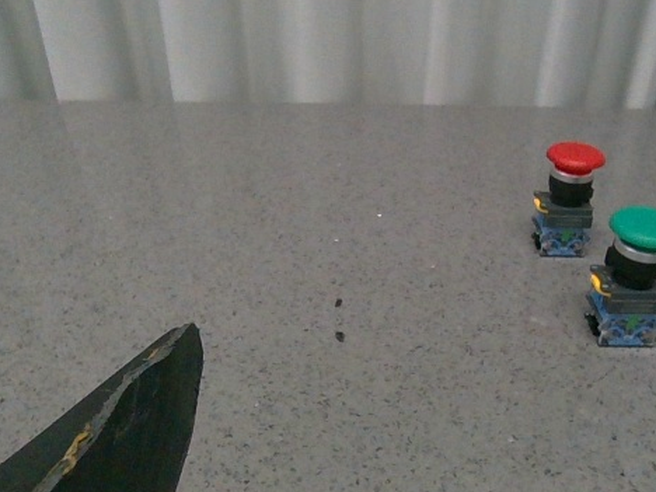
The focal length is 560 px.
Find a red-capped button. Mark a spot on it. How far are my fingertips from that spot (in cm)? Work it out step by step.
Where the fingertips would meet: pixel (421, 337), depth ≈ 10.2 cm
Red-capped button: pixel (576, 159), depth ≈ 37.1 cm
Ahead = object depth − fingertip depth = 37.1 − 10.2 = 26.9 cm
Right of the fingertips ≈ 12.7 cm
Down from the fingertips ≈ -6.2 cm
Distance = √(ahead² + right² + down²) = √(26.9² + 12.7² + (-6.2)²) = 30.4 cm
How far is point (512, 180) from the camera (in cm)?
51.8
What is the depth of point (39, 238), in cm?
42.5
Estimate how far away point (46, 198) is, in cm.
48.4
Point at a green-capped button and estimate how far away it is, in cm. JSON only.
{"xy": [648, 229], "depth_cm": 29.2}
